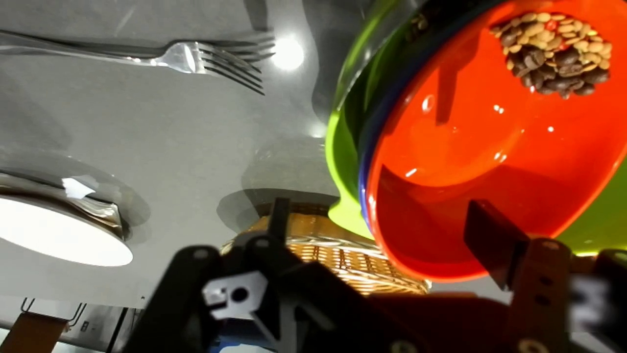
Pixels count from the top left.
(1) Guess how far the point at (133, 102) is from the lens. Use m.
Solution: Around 0.278 m.
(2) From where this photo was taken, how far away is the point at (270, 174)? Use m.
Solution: That's 0.336 m.
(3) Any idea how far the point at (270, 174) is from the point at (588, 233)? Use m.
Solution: Estimated: 0.239 m.
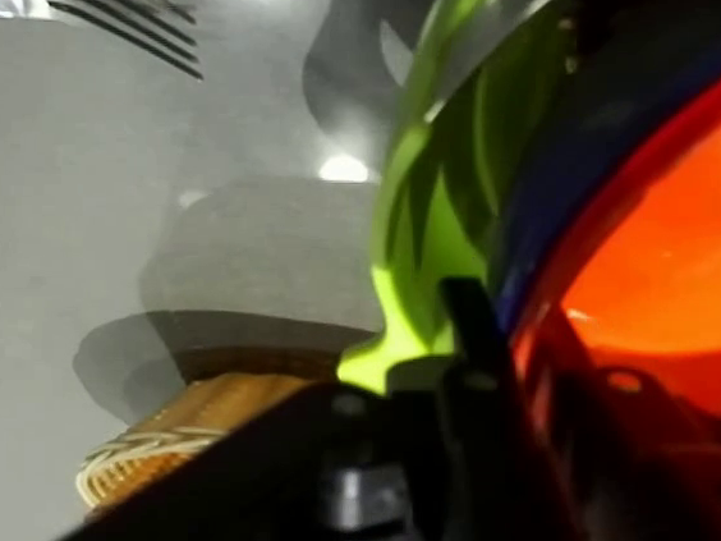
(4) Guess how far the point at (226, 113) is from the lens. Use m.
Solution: Around 0.262 m.
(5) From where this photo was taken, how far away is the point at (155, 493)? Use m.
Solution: That's 0.103 m.
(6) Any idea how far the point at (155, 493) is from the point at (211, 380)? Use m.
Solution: Estimated: 0.292 m.
